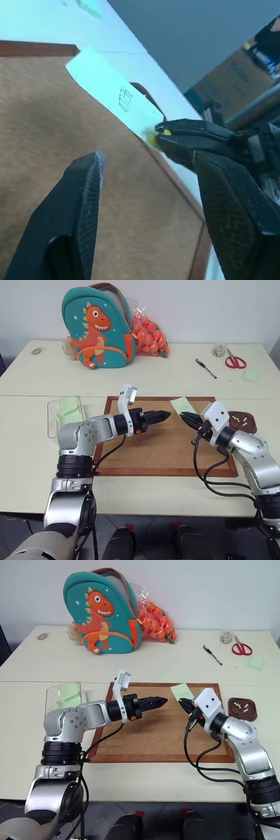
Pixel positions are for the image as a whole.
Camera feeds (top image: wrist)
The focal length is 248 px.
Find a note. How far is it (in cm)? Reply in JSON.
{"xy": [110, 91], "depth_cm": 16.3}
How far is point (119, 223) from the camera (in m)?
0.21
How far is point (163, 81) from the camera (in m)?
0.59
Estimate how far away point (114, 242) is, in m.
0.19
